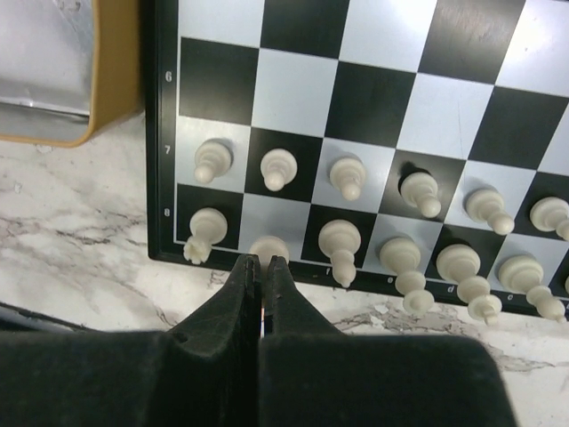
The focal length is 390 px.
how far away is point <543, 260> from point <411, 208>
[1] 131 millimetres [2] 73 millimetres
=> 2
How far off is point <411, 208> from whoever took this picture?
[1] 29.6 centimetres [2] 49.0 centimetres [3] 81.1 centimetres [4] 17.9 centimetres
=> 4
